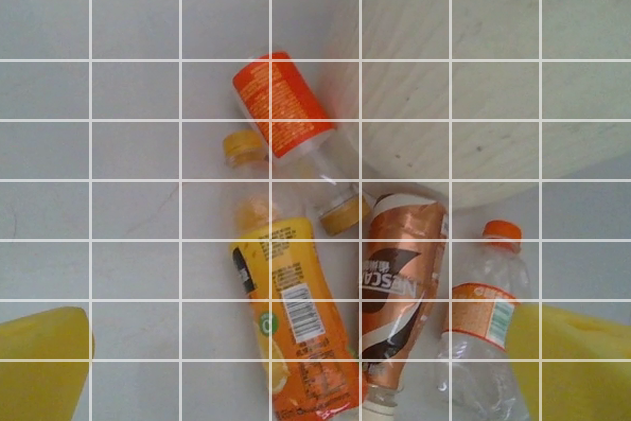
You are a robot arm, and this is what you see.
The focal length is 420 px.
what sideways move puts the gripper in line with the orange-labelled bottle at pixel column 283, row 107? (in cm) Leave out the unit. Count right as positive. -1.0
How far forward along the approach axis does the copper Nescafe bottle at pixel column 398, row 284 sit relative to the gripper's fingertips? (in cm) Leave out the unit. 15.8
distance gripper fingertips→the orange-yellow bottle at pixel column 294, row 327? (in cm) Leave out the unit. 17.7
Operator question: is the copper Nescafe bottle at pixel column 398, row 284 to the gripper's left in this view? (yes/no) No.
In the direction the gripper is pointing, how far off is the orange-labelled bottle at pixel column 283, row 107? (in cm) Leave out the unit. 23.7
